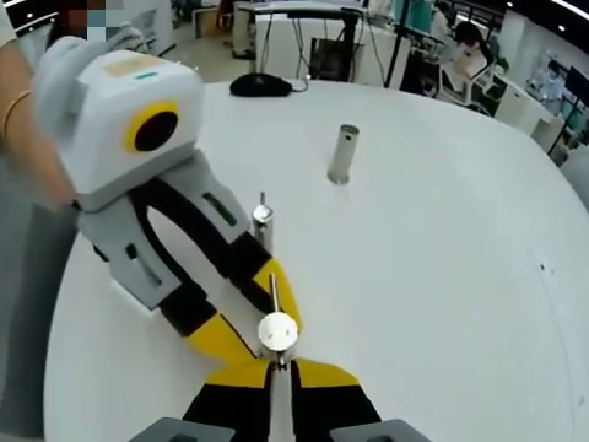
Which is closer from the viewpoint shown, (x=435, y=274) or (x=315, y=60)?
(x=435, y=274)

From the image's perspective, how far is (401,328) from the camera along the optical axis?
18.3 cm

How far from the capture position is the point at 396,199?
27.8cm

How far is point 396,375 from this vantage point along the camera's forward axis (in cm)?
15.8

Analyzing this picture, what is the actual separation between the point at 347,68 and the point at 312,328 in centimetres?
83.8

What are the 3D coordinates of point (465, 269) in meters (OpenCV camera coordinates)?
(0.179, 0.045, 0.225)

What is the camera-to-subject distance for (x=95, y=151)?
0.250 ft

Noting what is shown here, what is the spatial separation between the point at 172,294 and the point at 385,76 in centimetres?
213.4

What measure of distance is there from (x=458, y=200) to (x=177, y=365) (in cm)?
35.7

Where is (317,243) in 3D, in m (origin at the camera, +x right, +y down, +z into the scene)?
(0.020, 0.020, 0.228)

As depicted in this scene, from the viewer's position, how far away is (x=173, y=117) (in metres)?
0.099

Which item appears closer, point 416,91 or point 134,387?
point 134,387

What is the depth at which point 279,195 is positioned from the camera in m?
0.263

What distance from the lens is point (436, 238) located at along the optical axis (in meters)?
0.247

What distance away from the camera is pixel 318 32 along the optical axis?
5.050 ft

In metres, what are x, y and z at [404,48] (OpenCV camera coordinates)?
(0.858, -1.337, 1.547)

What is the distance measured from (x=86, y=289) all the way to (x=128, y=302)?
0.052m

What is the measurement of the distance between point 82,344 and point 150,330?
0.224 feet

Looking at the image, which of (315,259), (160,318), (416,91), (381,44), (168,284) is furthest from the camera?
(416,91)

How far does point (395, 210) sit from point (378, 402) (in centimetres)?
19.0

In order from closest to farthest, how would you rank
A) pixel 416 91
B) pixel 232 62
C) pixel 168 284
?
pixel 168 284
pixel 416 91
pixel 232 62

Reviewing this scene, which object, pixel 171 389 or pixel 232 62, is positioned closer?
pixel 171 389

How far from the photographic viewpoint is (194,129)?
12.2cm
